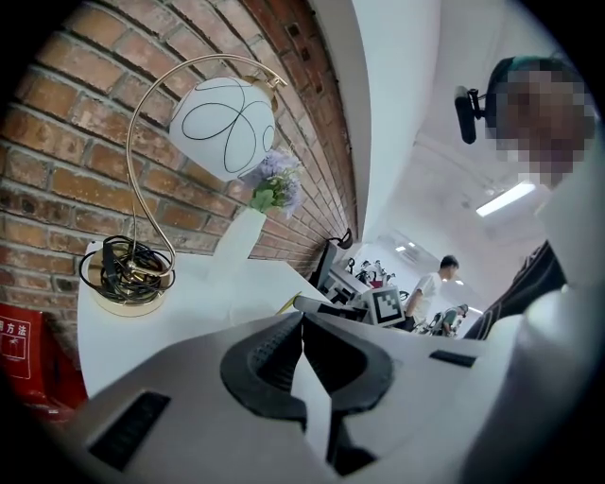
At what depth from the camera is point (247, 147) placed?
132mm

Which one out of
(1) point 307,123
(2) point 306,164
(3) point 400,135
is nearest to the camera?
(1) point 307,123

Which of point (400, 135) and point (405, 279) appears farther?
point (405, 279)

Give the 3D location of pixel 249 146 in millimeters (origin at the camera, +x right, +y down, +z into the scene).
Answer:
(-58, -103, 133)

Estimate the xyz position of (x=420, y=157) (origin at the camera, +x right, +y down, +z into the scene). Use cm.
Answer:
(195.2, -141.4, 176.7)

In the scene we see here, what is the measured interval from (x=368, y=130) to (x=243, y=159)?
546 mm

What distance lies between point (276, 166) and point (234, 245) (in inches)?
7.19

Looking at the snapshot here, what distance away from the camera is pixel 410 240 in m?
2.678

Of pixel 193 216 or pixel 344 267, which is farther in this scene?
pixel 344 267

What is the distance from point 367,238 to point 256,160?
3281mm

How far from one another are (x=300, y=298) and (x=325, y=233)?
955 millimetres

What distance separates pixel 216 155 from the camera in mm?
119

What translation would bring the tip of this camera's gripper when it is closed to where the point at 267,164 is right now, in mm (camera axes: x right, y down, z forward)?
(-64, -180, 100)

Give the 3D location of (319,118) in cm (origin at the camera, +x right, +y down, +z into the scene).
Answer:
(6.0, -43.1, 40.3)

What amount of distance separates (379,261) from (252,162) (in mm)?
4473

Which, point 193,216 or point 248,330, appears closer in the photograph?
point 248,330

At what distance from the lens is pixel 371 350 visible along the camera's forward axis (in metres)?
0.054

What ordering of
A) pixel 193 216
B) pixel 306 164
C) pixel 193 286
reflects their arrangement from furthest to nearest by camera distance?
pixel 306 164 > pixel 193 216 > pixel 193 286

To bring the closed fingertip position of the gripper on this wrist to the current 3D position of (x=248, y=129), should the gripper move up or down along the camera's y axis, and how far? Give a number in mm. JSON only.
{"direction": "up", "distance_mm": 169}

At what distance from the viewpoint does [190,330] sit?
0.184 metres

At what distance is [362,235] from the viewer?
2.374 metres

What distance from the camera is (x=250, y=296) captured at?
385 millimetres

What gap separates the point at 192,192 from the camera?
0.883 ft

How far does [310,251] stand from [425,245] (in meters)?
2.943

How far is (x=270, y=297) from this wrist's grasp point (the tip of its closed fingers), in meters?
0.378

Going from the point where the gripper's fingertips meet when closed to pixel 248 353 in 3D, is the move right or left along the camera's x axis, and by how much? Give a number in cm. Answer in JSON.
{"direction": "left", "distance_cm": 3.3}

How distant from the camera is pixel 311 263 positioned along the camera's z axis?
1373 mm
